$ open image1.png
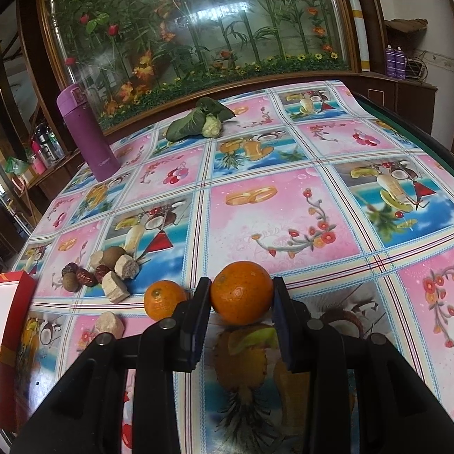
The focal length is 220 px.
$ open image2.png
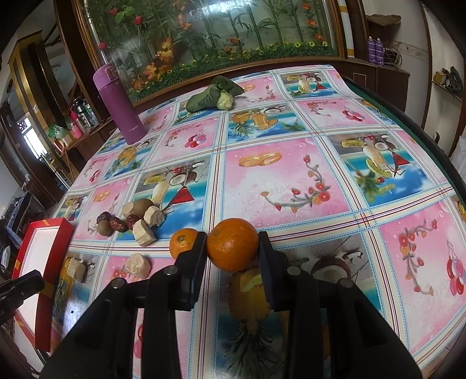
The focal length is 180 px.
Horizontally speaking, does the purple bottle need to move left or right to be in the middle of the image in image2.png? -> right
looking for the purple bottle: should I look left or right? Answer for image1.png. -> left
